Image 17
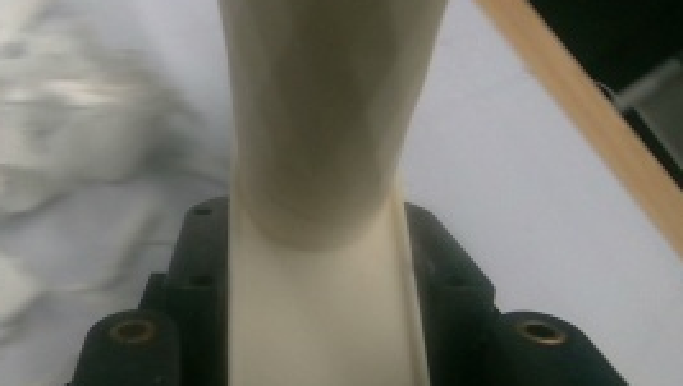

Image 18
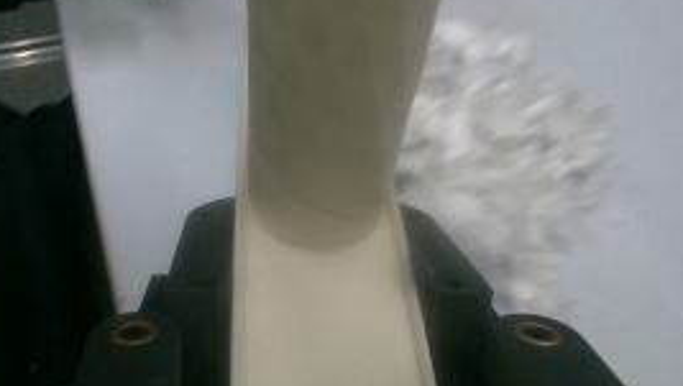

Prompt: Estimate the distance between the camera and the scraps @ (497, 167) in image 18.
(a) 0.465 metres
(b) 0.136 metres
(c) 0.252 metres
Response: c

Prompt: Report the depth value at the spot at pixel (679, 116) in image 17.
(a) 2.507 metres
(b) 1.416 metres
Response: b

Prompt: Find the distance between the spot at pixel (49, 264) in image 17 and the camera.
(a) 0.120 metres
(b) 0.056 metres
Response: a

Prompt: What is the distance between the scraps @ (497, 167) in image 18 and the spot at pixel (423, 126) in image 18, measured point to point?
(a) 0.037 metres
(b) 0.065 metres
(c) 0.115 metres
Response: a

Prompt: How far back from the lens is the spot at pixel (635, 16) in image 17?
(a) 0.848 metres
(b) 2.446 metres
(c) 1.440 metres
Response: c

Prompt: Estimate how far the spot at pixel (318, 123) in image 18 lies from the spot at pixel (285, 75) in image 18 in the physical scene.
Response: 0.009 metres

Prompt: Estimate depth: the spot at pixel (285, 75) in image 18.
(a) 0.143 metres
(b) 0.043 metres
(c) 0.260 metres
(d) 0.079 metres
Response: d

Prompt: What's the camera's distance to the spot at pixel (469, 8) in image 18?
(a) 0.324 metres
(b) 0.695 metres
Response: a

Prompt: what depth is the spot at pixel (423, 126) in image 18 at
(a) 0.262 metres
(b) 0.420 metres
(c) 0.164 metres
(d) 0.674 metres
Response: a

